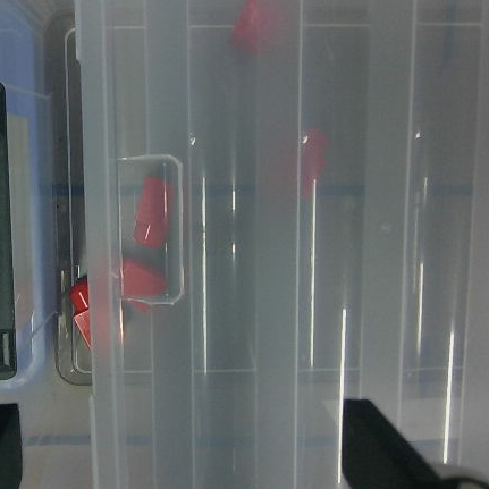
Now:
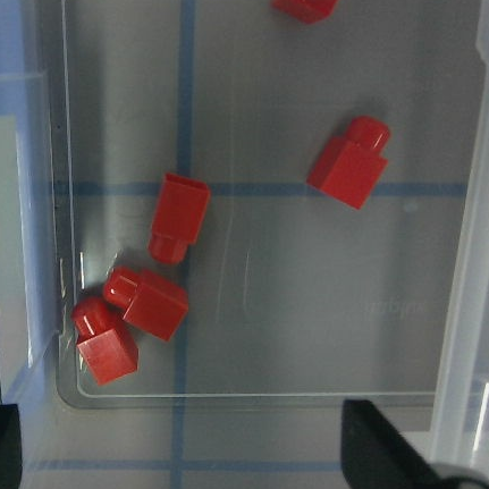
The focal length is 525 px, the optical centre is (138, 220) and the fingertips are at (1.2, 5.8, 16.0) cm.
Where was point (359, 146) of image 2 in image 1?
[297, 152]
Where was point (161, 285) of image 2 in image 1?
[143, 265]
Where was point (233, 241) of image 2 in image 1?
[201, 232]
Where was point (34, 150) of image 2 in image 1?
[41, 152]
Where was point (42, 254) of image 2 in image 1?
[45, 239]
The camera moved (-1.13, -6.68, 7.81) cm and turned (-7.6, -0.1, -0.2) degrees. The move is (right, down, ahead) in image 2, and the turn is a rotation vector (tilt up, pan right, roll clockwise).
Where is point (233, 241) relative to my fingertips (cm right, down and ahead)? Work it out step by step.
Match in image 1: (201, 232)
Lens distortion: small
Corrected for the turn = (201, 232) rotated by (7.6, 0.1, 0.2) degrees = (202, 162)
Disparity in y = 162 - 241 = -79 px
Pixels from centre = 162 - 220 = -58 px
Depth = (focal length * move down - pixels from centre * move ahead) / disparity = (525 * (-6.68) - (-58) * 7.81) / (-79) = (-3507 - (-452.98)) / (-79) = -3054.02 / (-79) = 38.7 cm
Right of the camera = (x - centre x) * depth / focal length = (233 - 138) * 38.7 / 525 = 7.0 cm
Down from the camera = (y - centre y) * depth / focal length = (241 - 220) * 38.7 / 525 = 1.5 cm
Offset = (right, down, depth) - fingertips = (7.0, 1.5, 38.7) - (1.2, 5.8, 16.0) = (5.8, -4.3, 22.7) cm
Between the fingers? no
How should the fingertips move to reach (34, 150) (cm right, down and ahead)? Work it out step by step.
Match in image 1: (41, 152)
Lens distortion: small
Corrected for the turn = (41, 152) rotated by (7.6, 0.1, 0.2) degrees = (40, 79)
Disparity in y = 79 - 150 = -71 px
Pixels from centre = 79 - 220 = -141 px
Depth = (focal length * move down - pixels from centre * move ahead) / disparity = (525 * (-6.68) - (-141) * 7.81) / (-71) = (-3507 - (-1101.21)) / (-71) = -2405.79 / (-71) = 33.9 cm
Right of the camera = (x - centre x) * depth / focal length = (34 - 138) * 33.9 / 525 = -6.7 cm
Down from the camera = (y - centre y) * depth / focal length = (150 - 220) * 33.9 / 525 = -4.5 cm
Offset = (right, down, depth) - fingertips = (-6.7, -4.5, 33.9) - (1.2, 5.8, 16.0) = (-7.9, -10.3, 17.9) cm
Between the fingers? no
